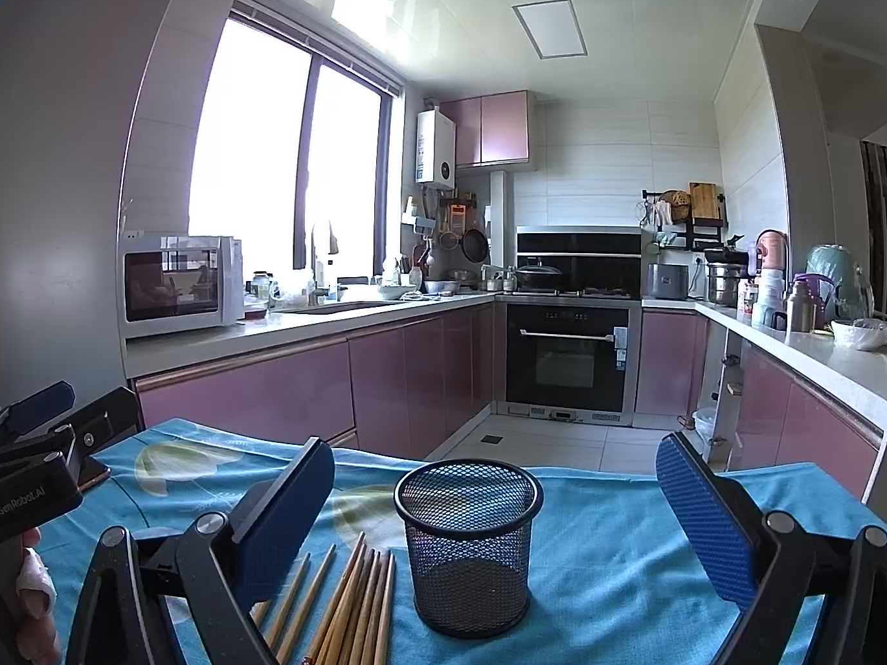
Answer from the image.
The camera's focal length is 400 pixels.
What does the oven at pixel <572, 351> measure across, in inches? Just the number.
32.5

the blue cloth at pixel <625, 623> or the oven at pixel <572, 351> nearer to camera
blue cloth

Give me the range from the camera to the microwave at pixel <179, 283>. Measure in inches. Just the number.
30.6

